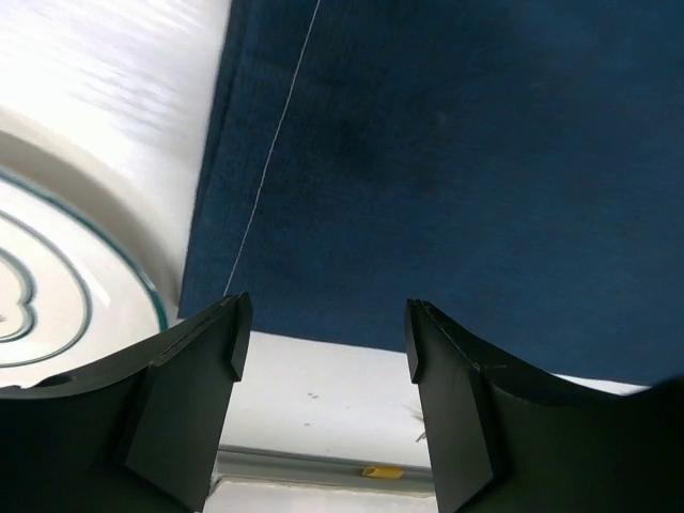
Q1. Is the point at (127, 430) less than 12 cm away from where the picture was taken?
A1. yes

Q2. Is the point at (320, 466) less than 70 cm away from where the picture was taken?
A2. yes

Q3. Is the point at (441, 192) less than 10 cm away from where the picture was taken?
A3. no

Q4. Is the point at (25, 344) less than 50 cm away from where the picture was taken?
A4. yes

